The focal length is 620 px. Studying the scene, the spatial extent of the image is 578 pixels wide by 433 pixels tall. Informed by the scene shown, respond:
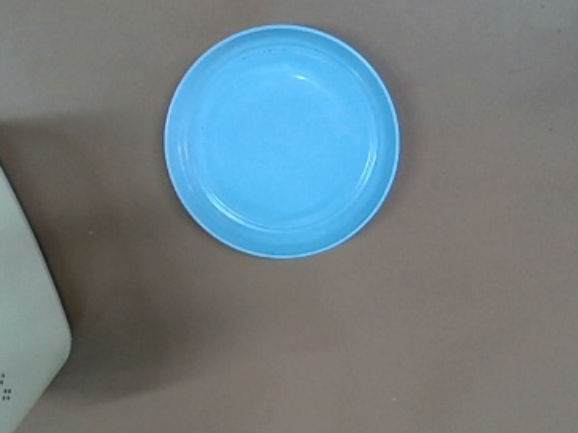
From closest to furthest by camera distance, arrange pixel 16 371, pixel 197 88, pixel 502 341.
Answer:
1. pixel 16 371
2. pixel 197 88
3. pixel 502 341

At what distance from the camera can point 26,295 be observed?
1.648ft

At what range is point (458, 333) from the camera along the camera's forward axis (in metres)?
0.591

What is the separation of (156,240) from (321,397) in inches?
8.81

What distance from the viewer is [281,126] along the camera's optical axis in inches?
20.92

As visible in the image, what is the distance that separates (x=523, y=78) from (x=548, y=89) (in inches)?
0.98

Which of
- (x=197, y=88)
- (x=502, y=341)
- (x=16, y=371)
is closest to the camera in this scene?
(x=16, y=371)

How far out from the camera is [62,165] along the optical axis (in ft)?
1.795

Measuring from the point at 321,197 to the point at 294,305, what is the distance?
0.109 metres

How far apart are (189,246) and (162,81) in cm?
15.0

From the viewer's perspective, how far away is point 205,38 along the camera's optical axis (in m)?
0.521

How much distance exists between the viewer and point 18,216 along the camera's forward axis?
52.7cm

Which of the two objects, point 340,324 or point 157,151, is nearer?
point 157,151

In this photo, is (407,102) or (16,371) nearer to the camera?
(16,371)

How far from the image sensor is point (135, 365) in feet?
1.961

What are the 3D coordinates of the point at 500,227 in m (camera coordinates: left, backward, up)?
(-0.194, -0.564, -0.010)

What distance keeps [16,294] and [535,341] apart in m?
0.471

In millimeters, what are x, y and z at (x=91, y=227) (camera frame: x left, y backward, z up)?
(182, -562, -10)

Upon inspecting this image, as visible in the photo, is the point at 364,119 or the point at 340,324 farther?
the point at 340,324

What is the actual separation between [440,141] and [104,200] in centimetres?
30.6

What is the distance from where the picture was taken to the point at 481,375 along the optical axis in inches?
23.68

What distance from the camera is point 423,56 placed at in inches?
20.72

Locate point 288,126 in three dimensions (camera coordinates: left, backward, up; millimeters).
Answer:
(1, -531, 78)
